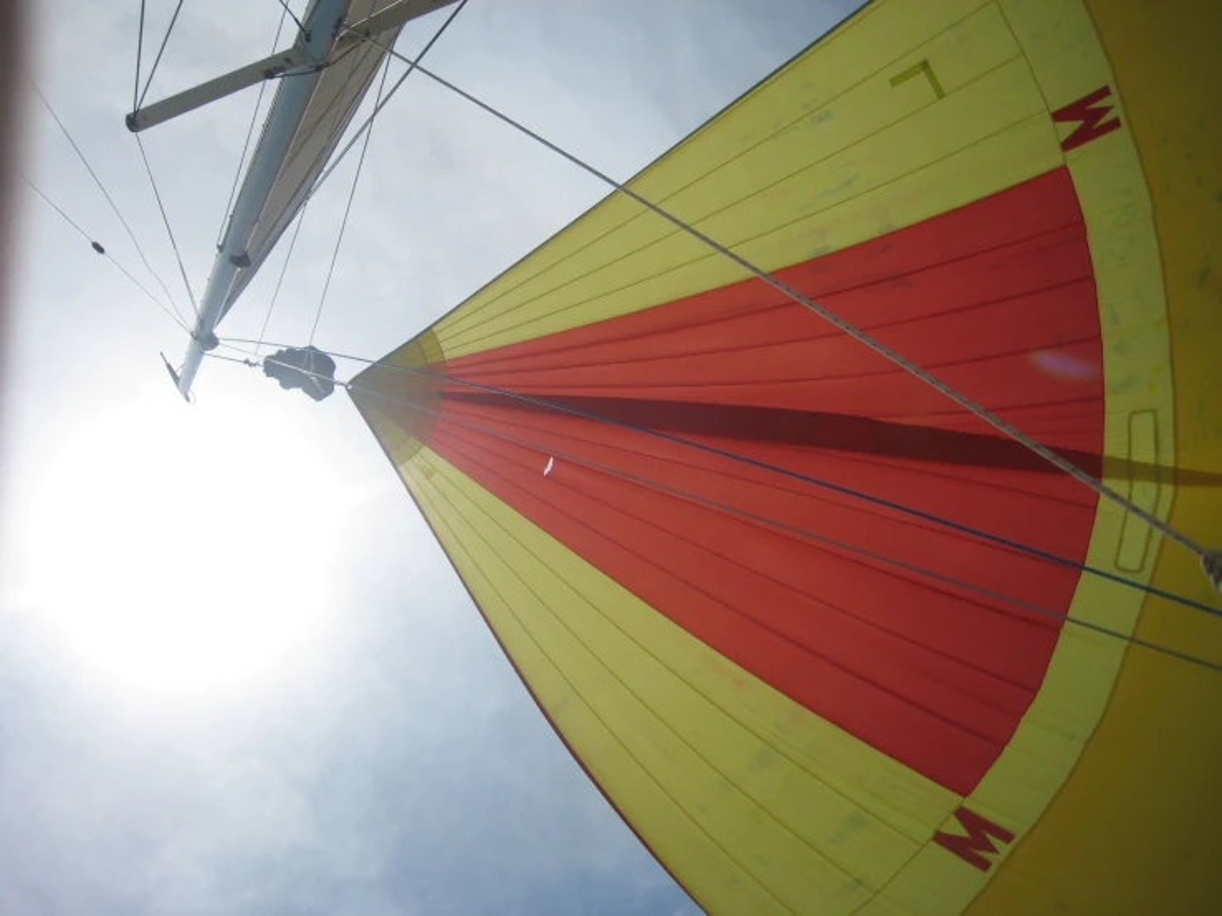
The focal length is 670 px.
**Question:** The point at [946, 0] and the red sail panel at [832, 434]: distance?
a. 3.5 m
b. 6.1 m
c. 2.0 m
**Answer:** c.

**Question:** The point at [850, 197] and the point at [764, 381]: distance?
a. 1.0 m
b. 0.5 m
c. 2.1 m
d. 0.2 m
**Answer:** a.

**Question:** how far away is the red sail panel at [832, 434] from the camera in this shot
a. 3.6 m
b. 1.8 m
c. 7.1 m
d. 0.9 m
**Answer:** a.

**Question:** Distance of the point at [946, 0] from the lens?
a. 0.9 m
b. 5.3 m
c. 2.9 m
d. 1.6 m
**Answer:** c.

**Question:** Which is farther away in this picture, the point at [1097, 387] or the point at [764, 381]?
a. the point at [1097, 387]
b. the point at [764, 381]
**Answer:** b.

